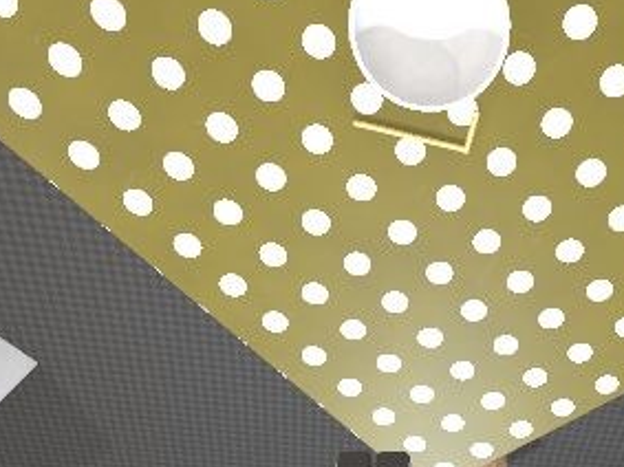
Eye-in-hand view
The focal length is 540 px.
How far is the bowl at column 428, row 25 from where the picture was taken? 13.0 inches
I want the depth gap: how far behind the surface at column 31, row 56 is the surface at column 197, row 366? 53.7 inches
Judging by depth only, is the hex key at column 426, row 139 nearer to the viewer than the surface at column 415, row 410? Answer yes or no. yes
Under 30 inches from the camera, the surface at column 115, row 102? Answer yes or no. yes
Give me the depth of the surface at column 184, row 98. 15.7 inches
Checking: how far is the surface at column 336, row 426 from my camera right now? 70.4 inches
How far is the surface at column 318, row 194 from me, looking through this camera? 16.1 inches
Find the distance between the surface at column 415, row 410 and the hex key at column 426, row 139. 10.4 inches
